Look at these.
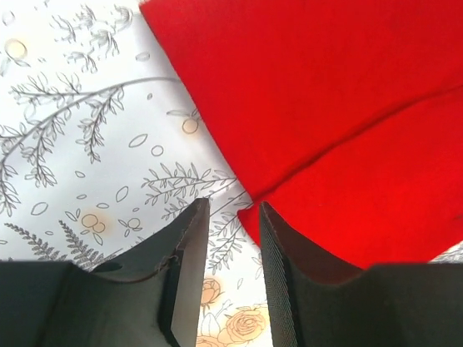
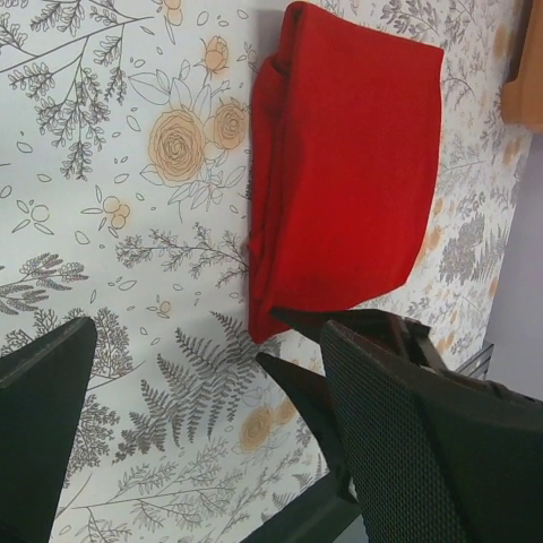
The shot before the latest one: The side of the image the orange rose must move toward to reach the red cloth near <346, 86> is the right.
